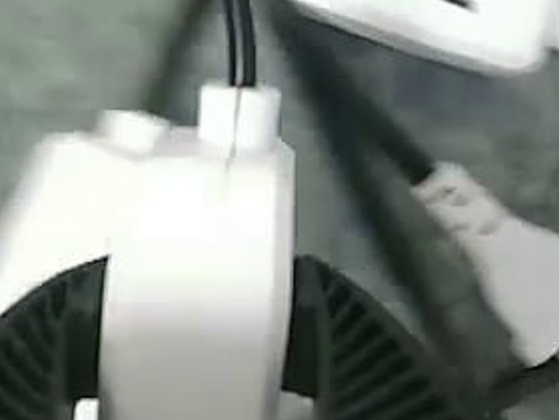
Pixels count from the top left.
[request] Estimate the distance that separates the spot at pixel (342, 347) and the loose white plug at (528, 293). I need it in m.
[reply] 0.072 meters
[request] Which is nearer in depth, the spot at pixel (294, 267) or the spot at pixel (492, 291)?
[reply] the spot at pixel (294, 267)
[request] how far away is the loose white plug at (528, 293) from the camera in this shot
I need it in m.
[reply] 0.173 meters
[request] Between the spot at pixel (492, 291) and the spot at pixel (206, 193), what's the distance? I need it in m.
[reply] 0.075 meters
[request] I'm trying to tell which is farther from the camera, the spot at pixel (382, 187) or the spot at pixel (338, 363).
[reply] the spot at pixel (382, 187)
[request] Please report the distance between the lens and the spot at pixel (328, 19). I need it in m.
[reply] 0.167 meters
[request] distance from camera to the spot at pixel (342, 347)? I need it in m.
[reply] 0.112 meters
